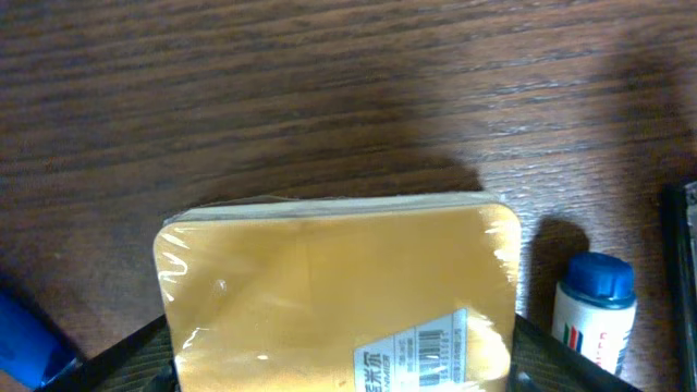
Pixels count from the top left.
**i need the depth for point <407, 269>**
0.07 m

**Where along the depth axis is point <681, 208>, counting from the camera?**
0.08 m

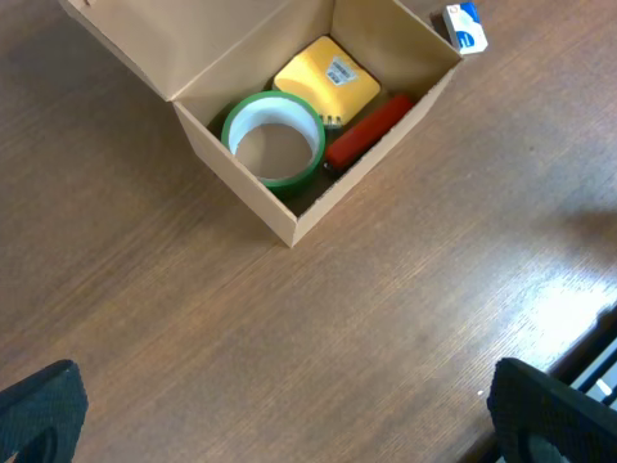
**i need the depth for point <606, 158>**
0.43 m

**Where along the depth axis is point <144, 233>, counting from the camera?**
0.39 m

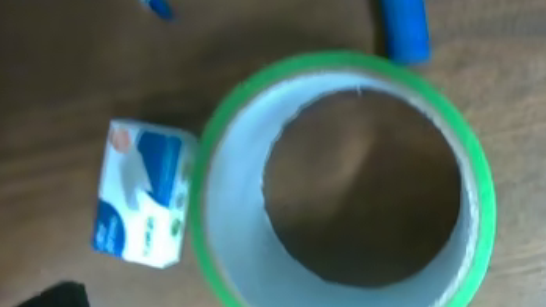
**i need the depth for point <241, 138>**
0.17 m

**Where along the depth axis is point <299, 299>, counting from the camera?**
0.17 m

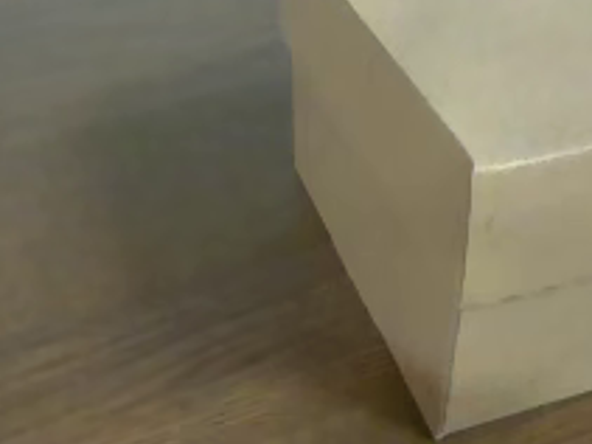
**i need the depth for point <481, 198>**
0.20 m

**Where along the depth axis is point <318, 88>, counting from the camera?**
0.29 m

